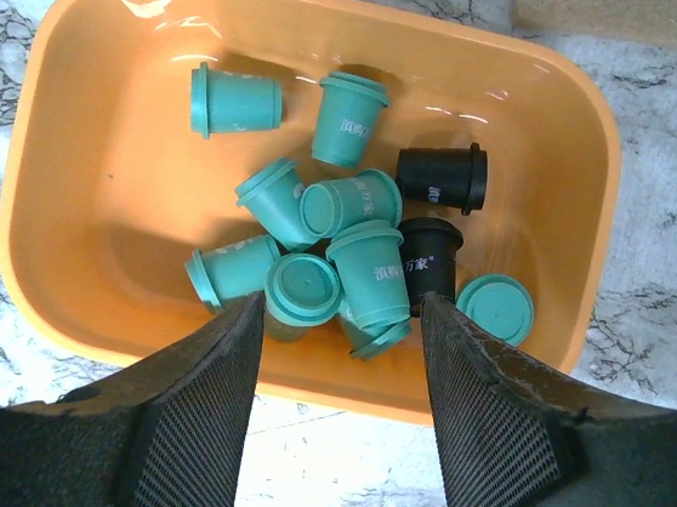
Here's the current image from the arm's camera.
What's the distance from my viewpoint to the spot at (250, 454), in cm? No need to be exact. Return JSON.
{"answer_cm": 26}
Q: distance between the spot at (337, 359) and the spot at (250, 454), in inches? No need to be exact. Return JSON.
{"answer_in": 3}
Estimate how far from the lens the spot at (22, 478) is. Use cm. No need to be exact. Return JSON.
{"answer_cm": 5}
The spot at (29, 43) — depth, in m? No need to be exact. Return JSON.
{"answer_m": 0.25}
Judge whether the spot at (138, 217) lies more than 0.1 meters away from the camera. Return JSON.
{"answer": true}
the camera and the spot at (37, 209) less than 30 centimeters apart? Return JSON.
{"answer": true}
